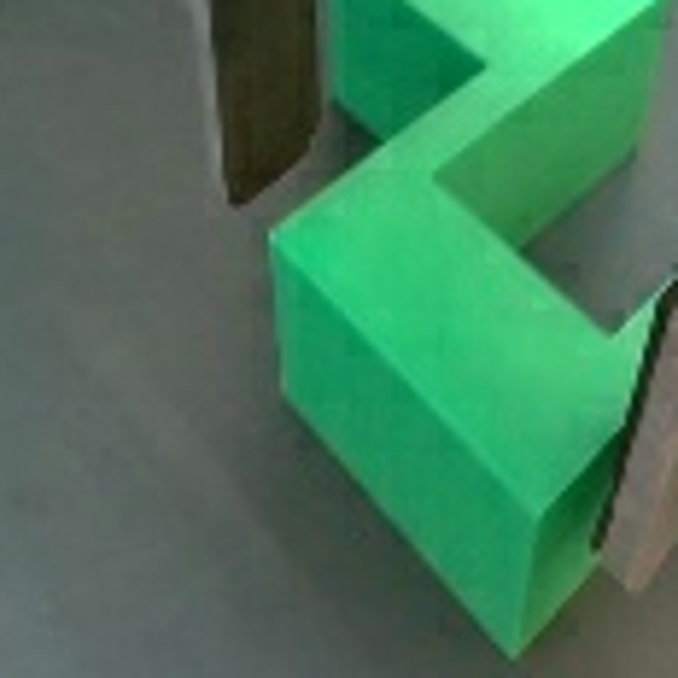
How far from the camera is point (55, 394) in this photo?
0.180 m

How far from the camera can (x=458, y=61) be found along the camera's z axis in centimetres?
19.0

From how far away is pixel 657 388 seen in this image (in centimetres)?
10.9

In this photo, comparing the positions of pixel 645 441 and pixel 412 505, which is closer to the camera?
pixel 645 441

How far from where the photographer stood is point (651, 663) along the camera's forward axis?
5.70 inches

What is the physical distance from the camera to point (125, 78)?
236 mm

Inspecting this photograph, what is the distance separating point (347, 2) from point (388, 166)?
56 millimetres

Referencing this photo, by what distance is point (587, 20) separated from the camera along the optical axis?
0.191 m

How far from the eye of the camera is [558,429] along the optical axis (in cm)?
13.4

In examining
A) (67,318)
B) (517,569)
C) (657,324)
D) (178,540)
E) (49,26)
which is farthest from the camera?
(49,26)

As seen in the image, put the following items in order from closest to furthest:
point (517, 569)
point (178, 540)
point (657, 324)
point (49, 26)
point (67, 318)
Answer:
point (657, 324) < point (517, 569) < point (178, 540) < point (67, 318) < point (49, 26)

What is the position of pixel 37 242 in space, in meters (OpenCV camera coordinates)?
(-0.065, -0.015, 0.204)

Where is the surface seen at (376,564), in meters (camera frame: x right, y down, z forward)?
(0.007, 0.029, 0.157)

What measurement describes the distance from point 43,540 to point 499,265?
8.7 centimetres

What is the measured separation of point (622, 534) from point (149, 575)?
8.0 centimetres

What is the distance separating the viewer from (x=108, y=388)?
0.592 feet

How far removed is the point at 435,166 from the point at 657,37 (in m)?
0.068

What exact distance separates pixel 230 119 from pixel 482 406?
0.057 metres

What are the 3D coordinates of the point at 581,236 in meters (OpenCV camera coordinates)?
(0.053, -0.016, 0.201)

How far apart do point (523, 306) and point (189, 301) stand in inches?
2.98

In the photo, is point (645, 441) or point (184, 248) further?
point (184, 248)

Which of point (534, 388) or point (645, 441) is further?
point (534, 388)

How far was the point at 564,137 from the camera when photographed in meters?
0.192
